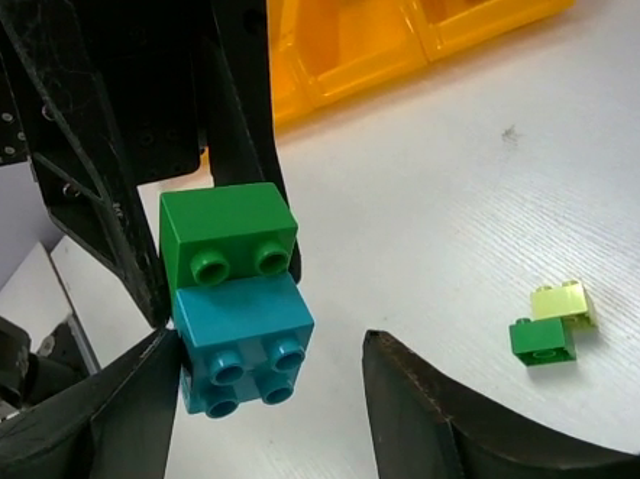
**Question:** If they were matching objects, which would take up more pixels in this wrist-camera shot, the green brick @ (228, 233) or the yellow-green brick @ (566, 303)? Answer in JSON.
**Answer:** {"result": "the green brick"}

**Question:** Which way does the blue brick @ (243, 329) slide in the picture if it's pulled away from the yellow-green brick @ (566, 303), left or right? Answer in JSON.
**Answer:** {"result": "left"}

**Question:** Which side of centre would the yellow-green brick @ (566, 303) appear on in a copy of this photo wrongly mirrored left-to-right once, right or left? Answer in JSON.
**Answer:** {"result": "left"}

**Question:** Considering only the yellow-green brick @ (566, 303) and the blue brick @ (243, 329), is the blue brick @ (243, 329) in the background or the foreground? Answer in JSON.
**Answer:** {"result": "the foreground"}

